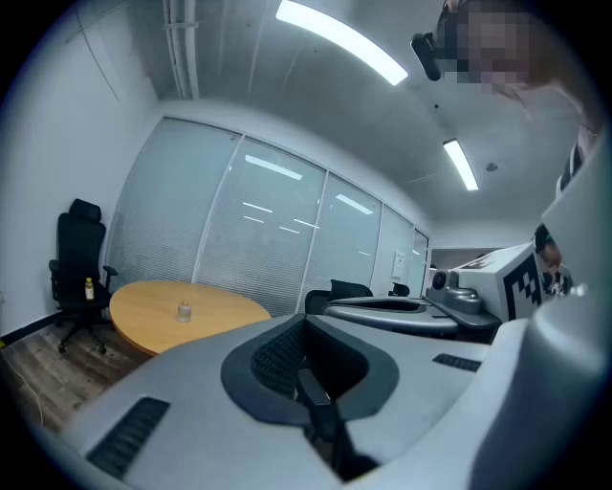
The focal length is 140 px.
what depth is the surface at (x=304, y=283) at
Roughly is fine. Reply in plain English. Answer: From the viewpoint of this photo, the surface at (x=304, y=283) is 161cm away.
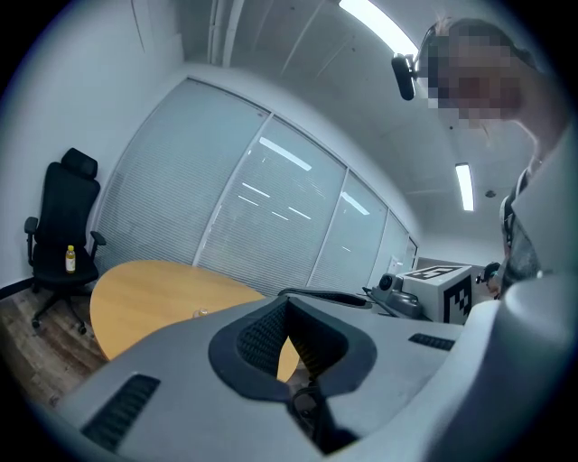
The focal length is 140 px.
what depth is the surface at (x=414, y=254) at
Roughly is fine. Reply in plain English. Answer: From the viewpoint of this photo, the surface at (x=414, y=254) is 279cm away.
